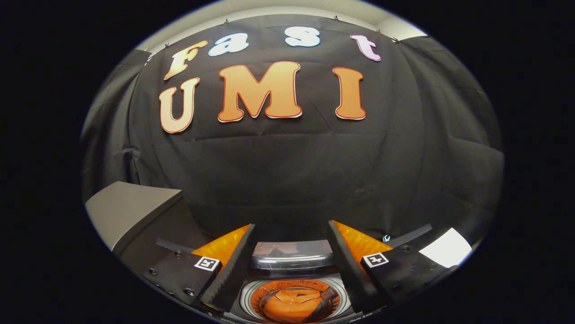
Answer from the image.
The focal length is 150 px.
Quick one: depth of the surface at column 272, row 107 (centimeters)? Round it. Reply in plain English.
About 58 centimeters from the camera.
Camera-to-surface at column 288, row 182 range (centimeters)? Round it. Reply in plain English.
It's about 69 centimeters away.
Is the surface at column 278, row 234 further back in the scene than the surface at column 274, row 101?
Yes.
